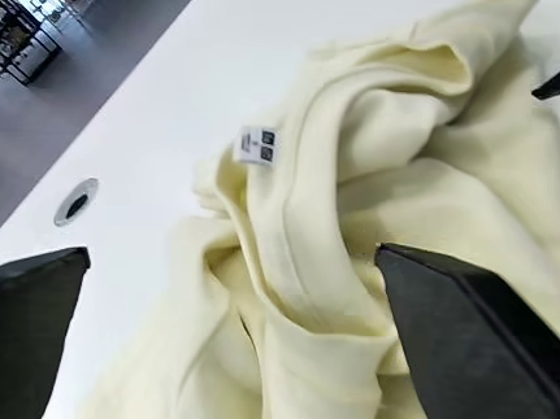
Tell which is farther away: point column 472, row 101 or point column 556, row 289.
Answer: point column 472, row 101
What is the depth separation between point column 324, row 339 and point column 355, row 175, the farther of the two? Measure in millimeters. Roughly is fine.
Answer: approximately 37mm
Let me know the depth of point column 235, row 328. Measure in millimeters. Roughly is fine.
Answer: approximately 173mm
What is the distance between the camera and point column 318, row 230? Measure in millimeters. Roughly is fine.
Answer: approximately 137mm
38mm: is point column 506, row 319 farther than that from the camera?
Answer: yes
